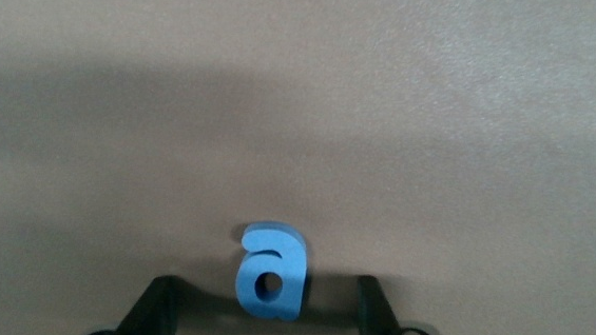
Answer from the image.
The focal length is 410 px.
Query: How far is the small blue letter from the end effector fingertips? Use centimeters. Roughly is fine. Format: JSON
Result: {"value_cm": 3}
